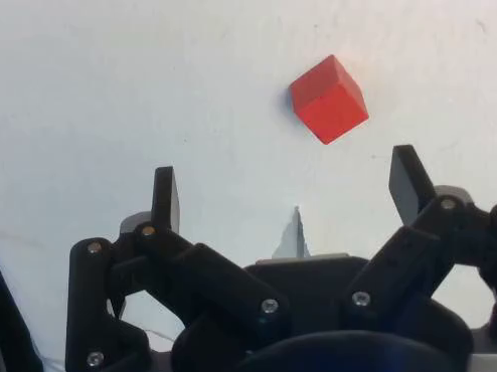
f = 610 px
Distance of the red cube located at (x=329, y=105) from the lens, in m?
0.548
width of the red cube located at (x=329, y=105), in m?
0.061
